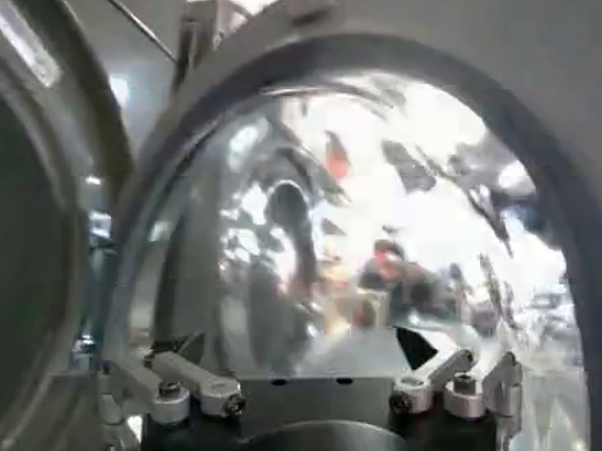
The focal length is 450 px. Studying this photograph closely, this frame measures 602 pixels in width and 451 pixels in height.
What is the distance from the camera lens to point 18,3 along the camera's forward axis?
0.371 m

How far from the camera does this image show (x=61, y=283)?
0.450 metres

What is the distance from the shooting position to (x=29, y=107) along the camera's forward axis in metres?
0.389

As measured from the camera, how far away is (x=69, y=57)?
1.359 ft

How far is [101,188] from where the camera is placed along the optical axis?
1.525 ft

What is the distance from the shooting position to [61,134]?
1.369ft

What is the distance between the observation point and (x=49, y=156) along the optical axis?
413 millimetres

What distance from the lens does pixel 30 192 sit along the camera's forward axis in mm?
413

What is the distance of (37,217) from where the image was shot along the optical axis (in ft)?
1.388

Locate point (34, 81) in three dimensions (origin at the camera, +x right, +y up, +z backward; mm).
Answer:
(-236, 127, -389)

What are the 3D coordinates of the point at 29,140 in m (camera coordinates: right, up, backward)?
(-0.246, 0.077, -0.396)

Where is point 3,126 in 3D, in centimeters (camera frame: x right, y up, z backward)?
(-25.9, 8.6, -38.0)
